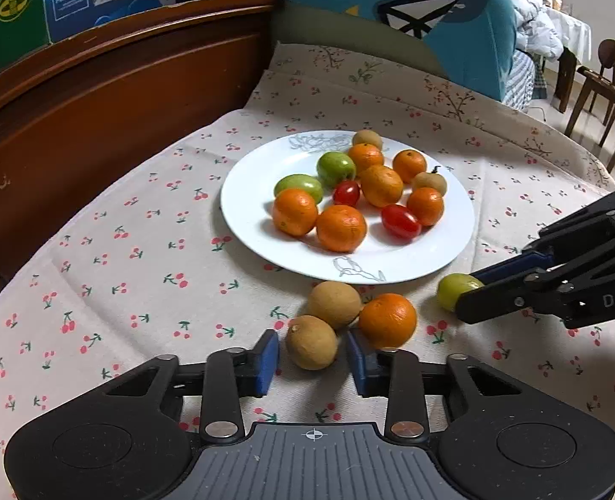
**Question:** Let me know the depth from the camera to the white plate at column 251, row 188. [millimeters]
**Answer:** Approximately 253mm.

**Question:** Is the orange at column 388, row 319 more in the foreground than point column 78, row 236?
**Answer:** yes

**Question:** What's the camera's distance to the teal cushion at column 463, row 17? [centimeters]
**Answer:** Depth: 23.6cm.

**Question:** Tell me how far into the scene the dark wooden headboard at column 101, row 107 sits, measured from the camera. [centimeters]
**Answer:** About 25.1cm from the camera.

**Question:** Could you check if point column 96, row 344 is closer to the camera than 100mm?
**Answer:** no

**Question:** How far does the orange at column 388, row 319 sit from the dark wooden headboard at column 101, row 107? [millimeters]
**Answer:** My estimate is 325mm.

